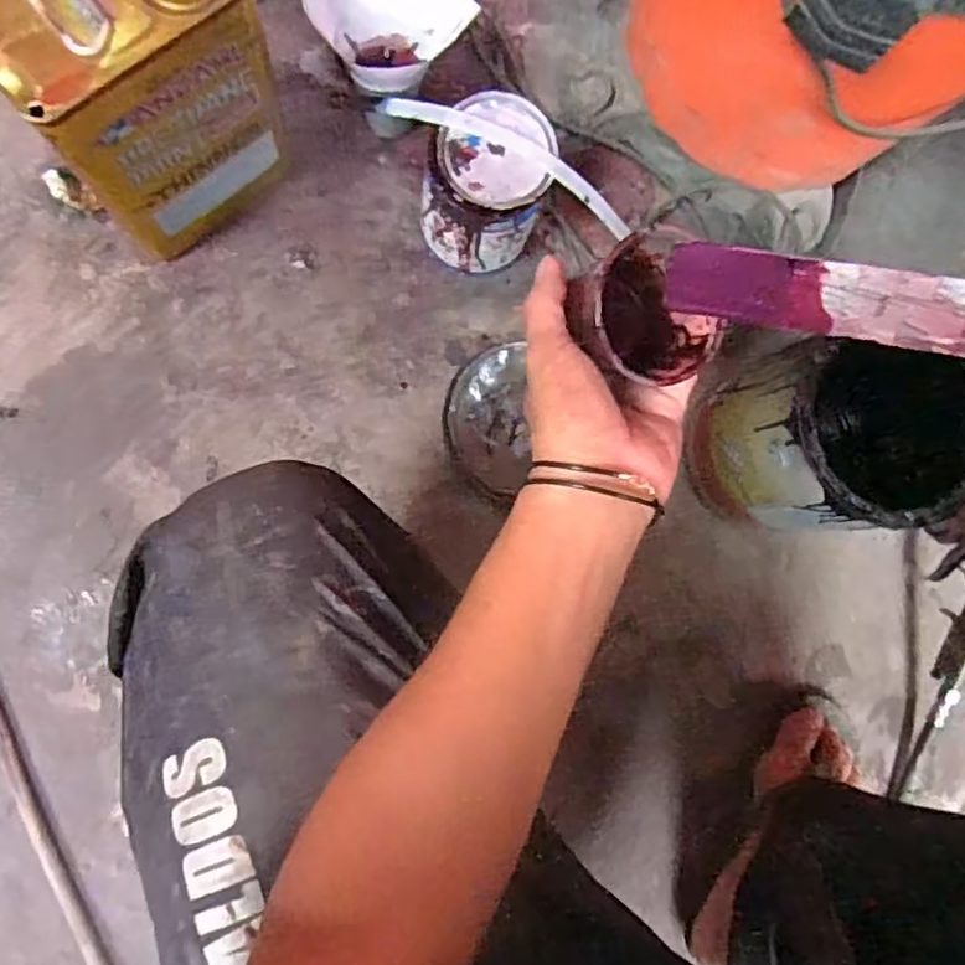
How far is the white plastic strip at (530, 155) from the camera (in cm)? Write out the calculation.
Edge pixels: (386, 99), (630, 231)
Physical size: about 22.7 cm
Size in pixels = sqrt((630 - 386)^2 + (231 - 99)^2) = 277 px
Focal length: about 740 px
Depth = focal length * physical size / size in pixels = 740 * 22.7 / 277 = 60.6 cm
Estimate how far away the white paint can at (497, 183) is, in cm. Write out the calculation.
Edge pixels: (490, 90), (490, 273)
Physical size: about 15.9 cm
Size in pixels = 273 - 90 = 183 px
Depth = focal length * physical size / size in pixels = 740 * 15.9 / 183 = 64.3 cm
